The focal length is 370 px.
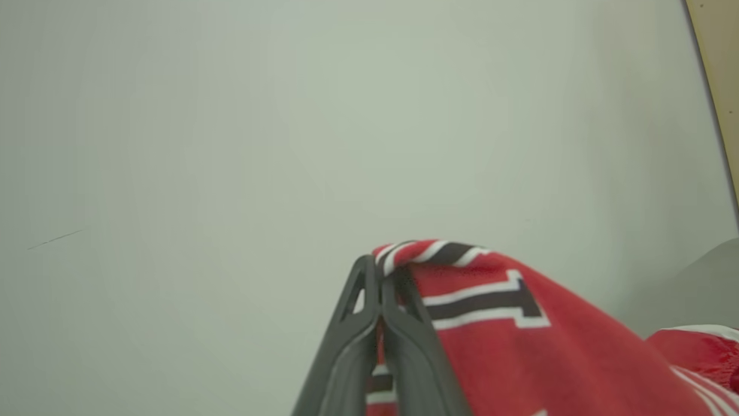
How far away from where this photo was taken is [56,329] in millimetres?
591

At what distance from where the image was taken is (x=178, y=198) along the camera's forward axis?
2.269 feet

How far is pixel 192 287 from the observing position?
26.59 inches

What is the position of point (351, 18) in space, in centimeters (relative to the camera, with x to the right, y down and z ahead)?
(-4.0, -43.3, 87.4)

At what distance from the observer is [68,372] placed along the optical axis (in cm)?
58.5

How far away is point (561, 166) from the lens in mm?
1032

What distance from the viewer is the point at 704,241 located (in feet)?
4.073

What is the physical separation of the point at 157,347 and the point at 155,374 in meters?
0.047

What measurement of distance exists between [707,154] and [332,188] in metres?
1.467

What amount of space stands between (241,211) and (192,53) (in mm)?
323

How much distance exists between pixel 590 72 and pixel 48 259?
1.426 metres

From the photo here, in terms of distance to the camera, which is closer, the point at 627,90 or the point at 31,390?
the point at 31,390

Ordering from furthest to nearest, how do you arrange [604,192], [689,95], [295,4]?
[689,95] → [604,192] → [295,4]

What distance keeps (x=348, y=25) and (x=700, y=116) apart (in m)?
1.394

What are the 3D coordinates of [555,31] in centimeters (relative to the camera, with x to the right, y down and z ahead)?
(55.9, -53.0, 110.5)

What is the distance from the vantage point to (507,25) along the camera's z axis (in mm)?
1037

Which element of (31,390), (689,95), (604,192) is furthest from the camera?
(689,95)

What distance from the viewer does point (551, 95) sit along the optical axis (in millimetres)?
1054

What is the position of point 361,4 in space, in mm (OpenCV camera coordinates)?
(-18, -469, 882)

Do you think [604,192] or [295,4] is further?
[604,192]

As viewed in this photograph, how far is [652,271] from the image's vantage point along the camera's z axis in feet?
3.658

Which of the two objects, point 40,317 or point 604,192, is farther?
point 604,192

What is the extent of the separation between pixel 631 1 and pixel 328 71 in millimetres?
1177
